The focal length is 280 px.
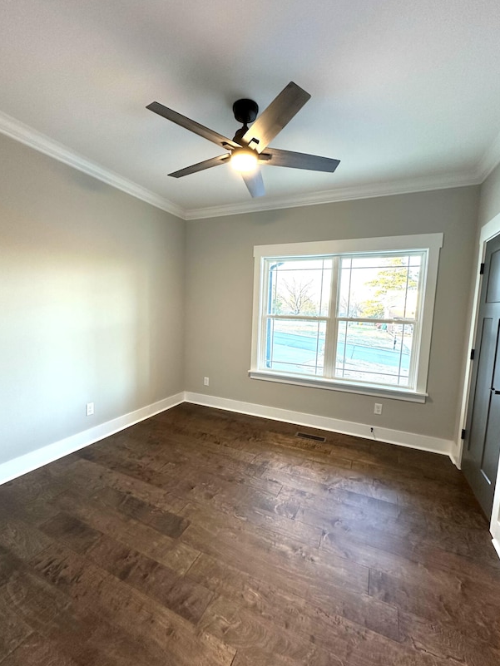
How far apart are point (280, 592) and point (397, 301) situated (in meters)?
2.71

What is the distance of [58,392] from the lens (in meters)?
2.54

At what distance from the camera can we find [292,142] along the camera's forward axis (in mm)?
2201

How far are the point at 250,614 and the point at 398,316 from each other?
277 cm

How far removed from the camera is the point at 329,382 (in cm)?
326

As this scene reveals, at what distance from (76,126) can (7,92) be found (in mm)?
407

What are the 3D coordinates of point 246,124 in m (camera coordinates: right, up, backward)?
(-0.02, 1.36, -1.85)

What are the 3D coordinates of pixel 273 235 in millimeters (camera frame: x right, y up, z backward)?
(285, 1186, -3445)

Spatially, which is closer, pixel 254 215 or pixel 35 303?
pixel 35 303

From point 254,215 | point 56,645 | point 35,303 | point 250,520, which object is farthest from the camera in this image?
point 254,215

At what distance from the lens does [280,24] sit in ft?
4.28

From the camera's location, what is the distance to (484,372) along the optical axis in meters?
2.20

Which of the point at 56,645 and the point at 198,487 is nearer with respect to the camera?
the point at 56,645

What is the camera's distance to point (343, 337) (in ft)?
10.7

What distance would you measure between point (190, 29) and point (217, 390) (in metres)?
3.43

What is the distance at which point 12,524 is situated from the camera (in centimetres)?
176

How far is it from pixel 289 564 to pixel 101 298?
276cm

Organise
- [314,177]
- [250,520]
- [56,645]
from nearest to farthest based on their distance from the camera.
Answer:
[56,645]
[250,520]
[314,177]

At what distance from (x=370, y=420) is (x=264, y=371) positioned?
136 centimetres

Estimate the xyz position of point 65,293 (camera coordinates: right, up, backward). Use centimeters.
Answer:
(-168, 36, -254)

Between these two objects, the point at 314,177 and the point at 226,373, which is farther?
the point at 226,373

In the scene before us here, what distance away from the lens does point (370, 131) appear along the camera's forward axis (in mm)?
2050

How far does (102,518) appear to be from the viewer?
6.03 ft
